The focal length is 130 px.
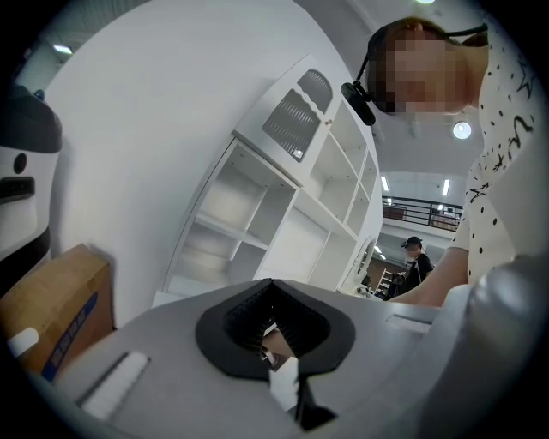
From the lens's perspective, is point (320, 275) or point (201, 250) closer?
point (201, 250)

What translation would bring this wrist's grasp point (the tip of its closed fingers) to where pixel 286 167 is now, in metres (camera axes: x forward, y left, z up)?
(0.290, -0.030, 0.210)

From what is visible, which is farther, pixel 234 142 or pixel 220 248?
pixel 220 248

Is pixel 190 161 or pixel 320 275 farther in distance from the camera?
pixel 320 275

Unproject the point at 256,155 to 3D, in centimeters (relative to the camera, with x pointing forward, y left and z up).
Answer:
(35.8, 5.1, 17.8)

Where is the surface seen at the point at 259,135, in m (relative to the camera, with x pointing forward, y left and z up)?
(0.334, 0.042, 0.230)

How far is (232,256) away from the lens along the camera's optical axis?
61.0 centimetres

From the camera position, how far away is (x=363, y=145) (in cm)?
74.5

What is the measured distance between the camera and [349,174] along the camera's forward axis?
704 mm

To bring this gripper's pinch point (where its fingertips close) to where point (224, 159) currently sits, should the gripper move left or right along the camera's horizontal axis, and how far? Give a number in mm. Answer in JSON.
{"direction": "left", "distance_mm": 140}

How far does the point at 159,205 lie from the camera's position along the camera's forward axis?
37.2 centimetres

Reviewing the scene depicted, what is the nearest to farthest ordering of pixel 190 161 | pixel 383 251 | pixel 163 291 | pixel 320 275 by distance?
pixel 163 291, pixel 190 161, pixel 320 275, pixel 383 251

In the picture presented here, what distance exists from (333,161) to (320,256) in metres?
0.730

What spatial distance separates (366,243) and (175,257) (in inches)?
80.41

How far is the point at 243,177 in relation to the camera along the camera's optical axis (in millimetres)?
573

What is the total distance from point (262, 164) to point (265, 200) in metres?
0.240

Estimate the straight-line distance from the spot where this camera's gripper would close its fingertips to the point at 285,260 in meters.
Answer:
0.753

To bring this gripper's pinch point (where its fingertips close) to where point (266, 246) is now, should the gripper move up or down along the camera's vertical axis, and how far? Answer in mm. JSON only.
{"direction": "down", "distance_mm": 51}

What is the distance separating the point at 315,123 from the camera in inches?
17.18

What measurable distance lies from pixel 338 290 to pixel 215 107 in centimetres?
197.5

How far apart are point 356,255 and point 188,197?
1.852 metres

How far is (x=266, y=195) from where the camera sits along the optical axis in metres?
0.617

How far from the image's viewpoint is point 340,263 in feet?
2.807

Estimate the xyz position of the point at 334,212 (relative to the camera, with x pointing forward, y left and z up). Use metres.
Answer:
(0.751, -0.368, 0.023)

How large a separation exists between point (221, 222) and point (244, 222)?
16.9 centimetres

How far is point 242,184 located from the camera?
576 millimetres

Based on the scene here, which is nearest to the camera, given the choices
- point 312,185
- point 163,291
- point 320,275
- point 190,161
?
point 163,291
